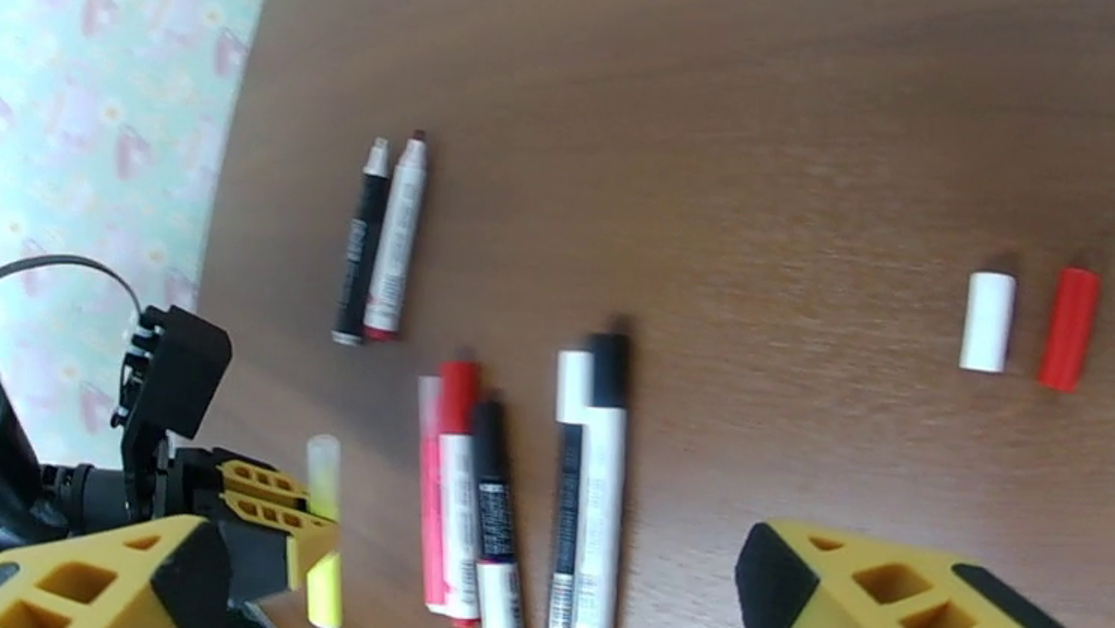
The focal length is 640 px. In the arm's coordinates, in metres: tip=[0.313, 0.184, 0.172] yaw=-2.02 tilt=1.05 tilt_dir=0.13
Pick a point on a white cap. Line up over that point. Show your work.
White cap: pixel (992, 292)
Spot straight below the gripper: (809, 469)
Error right in the picture ≈ 0.078 m
Error up in the picture ≈ 0.048 m
Picture right, in the arm's axes = (cos(yaw), sin(yaw)) = (cos(-2.02), sin(-2.02)) = (-0.434, -0.901)
Picture up, in the arm's axes = (-sin(yaw), cos(yaw)) = (0.901, -0.434)
Move = error right · picture right + error up · picture up = 0.078 · (-0.434, -0.901) + 0.048 · (0.901, -0.434) = (0.009, -0.091) m
New position = tip + move = (0.313, 0.184) + (0.009, -0.091) = (0.322, 0.093) m
Length of the move = √(0.009² + (-0.091)²) = 0.091 m
Already lined up (within 0.02 m)? 0.091 ≥ 0.02, so no
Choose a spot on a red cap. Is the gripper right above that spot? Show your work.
Red cap: pixel (462, 374)
Spot straight below the gripper: (809, 469)
Error right in the picture ≈ -0.173 m
Error up in the picture ≈ 0.054 m
Picture right, in the arm's axes = (cos(yaw), sin(yaw)) = (cos(-2.02), sin(-2.02)) = (-0.434, -0.901)
Picture up, in the arm's axes = (-sin(yaw), cos(yaw)) = (0.901, -0.434)
Move = error right · picture right + error up · picture up = -0.173 · (-0.434, -0.901) + 0.054 · (0.901, -0.434) = (0.124, 0.132) m
New position = tip + move = (0.313, 0.184) + (0.124, 0.132) = (0.437, 0.316) m
Length of the move = √(0.124² + 0.132²) = 0.181 m
Lined up (within 0.02 m)? 0.181 ≥ 0.02, so no
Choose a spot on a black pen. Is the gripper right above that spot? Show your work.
Black pen: pixel (374, 184)
Spot straight below the gripper: (809, 469)
Error right in the picture ≈ -0.251 m
Error up in the picture ≈ 0.183 m
Picture right, in the arm's axes = (cos(yaw), sin(yaw)) = (cos(-2.02), sin(-2.02)) = (-0.434, -0.901)
Picture up, in the arm's axes = (-sin(yaw), cos(yaw)) = (0.901, -0.434)
Move = error right · picture right + error up · picture up = -0.251 · (-0.434, -0.901) + 0.183 · (0.901, -0.434) = (0.274, 0.147) m
New position = tip + move = (0.313, 0.184) + (0.274, 0.147) = (0.587, 0.331) m
Length of the move = √(0.274² + 0.147²) = 0.311 m
Lined up (within 0.02 m)? 0.311 ≥ 0.02, so no
